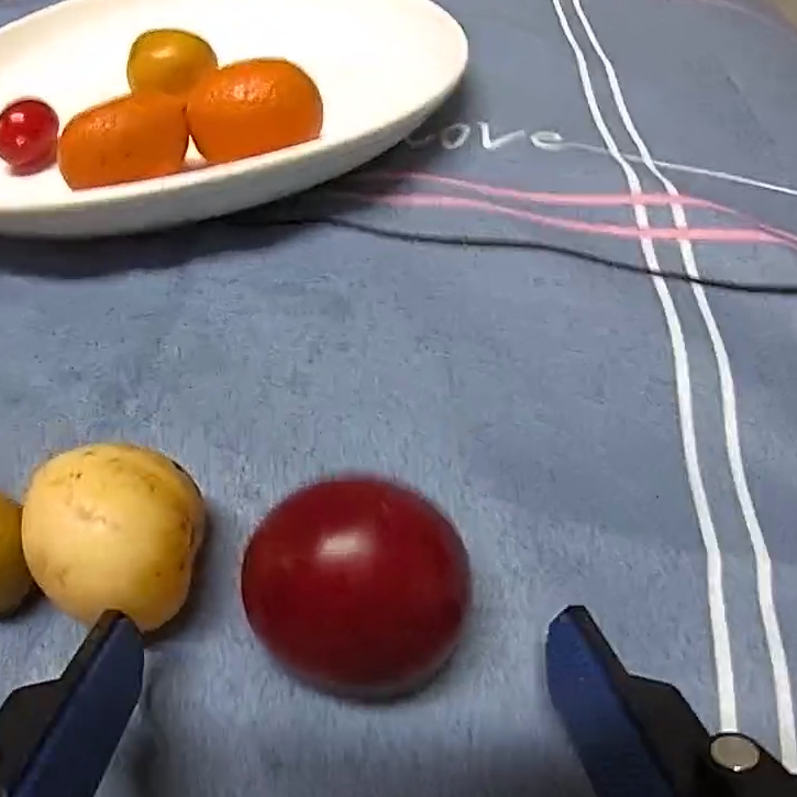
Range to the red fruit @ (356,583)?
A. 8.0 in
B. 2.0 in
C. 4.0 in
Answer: C.
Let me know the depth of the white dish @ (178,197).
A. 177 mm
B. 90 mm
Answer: A.
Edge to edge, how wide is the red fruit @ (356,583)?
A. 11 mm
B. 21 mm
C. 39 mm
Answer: C.
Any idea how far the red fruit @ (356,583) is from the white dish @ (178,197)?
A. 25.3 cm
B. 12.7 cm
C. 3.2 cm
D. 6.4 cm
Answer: B.
